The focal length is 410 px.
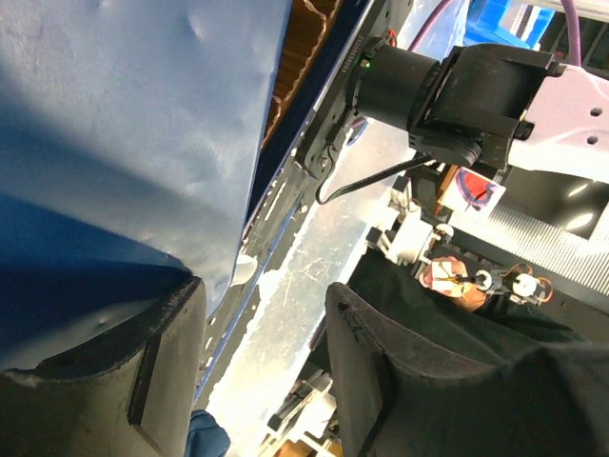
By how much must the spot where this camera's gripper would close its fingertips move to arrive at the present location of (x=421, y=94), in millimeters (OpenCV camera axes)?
(110, -128, 197)

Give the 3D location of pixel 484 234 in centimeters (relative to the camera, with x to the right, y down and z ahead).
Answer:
(137.4, 4.9, 327.1)

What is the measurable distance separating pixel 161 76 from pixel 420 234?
107.5 centimetres

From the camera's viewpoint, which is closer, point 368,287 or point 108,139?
point 108,139

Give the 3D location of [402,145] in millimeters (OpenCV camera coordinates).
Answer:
(158, -136, 690)

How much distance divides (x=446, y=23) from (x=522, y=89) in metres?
0.357

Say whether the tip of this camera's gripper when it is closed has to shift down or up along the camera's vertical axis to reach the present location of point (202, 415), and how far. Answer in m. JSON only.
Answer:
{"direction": "down", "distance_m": 0.148}

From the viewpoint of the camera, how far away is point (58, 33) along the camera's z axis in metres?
0.069

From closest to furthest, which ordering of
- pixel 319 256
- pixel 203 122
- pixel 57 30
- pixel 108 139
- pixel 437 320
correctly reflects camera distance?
pixel 57 30, pixel 108 139, pixel 203 122, pixel 319 256, pixel 437 320

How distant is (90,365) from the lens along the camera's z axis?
2.54 inches

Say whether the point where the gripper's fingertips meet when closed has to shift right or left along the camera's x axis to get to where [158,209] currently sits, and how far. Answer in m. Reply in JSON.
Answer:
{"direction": "left", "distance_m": 0.026}

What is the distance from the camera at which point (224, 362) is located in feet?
1.396

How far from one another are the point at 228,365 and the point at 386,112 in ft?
0.999

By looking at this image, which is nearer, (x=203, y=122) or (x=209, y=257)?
(x=203, y=122)

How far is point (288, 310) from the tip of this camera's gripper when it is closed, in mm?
424

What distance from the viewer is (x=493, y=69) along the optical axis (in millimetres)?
310

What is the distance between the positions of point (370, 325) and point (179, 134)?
6.7 centimetres

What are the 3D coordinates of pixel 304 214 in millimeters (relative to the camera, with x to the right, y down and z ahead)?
(-1, -14, 432)

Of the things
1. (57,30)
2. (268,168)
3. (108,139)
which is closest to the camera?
(57,30)

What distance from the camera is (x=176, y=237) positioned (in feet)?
0.416

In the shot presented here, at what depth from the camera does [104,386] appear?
55mm

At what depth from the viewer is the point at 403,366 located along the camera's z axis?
0.224 feet

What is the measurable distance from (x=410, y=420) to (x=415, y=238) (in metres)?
1.088

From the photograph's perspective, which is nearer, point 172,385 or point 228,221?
point 172,385

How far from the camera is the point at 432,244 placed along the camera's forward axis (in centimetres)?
112.6

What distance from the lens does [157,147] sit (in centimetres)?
10.1

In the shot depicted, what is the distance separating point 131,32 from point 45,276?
0.061 metres
